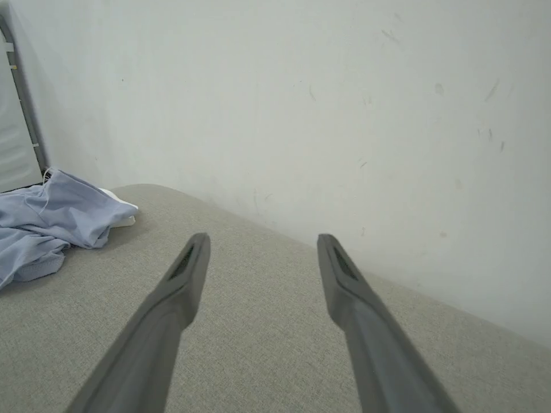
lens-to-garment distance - 36 cm.
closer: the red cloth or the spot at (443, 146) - Not in frame.
